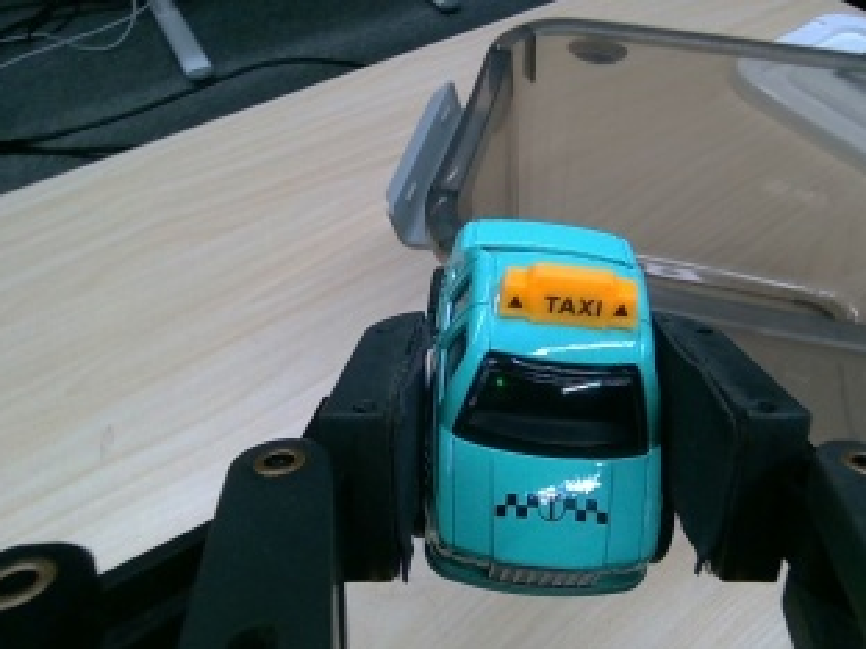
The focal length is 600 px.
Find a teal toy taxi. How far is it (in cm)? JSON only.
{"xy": [539, 409], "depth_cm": 8.9}
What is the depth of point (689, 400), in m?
0.085
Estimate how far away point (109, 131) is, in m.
1.461
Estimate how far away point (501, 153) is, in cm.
27.2
